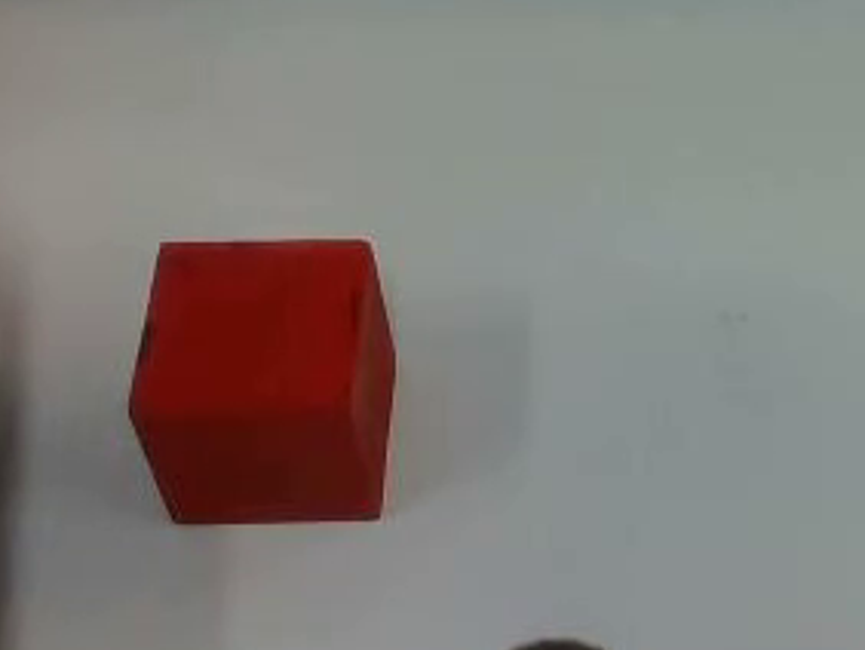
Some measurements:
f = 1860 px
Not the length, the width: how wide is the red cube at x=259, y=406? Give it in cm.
about 6.0 cm

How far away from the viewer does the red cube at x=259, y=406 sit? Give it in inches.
about 15.8 in

